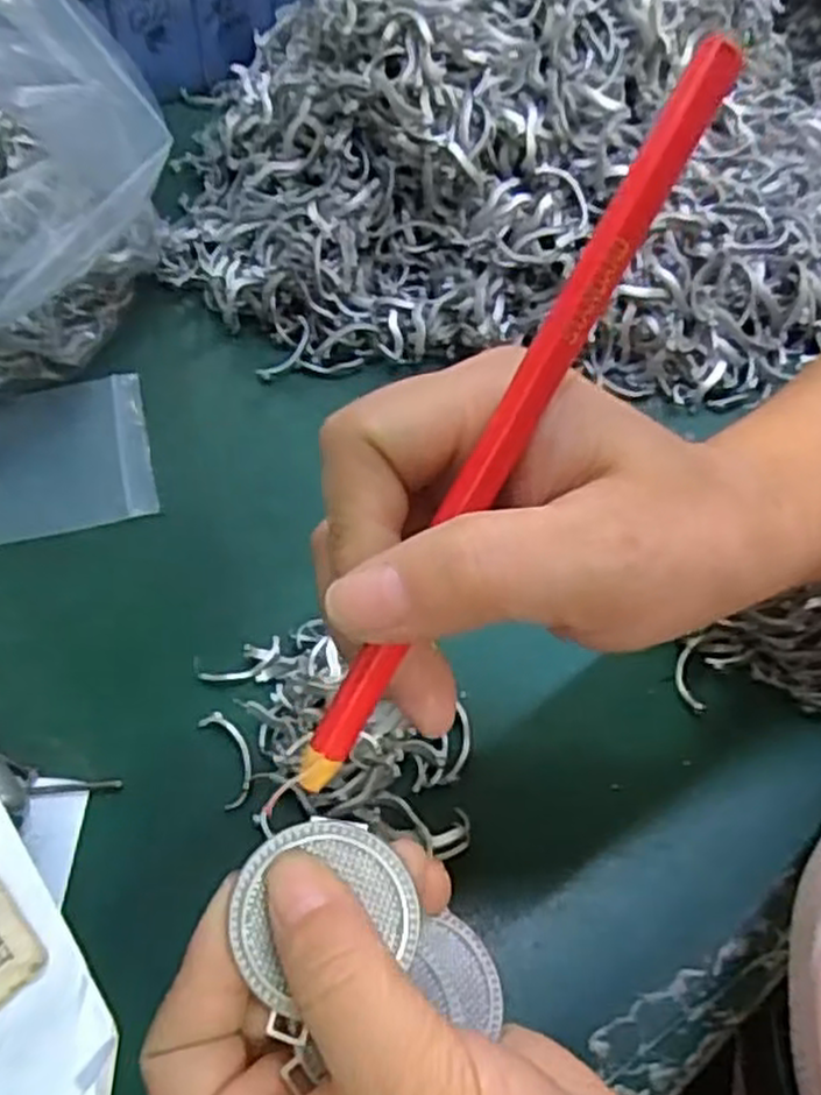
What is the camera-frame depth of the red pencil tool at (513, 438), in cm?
17.4
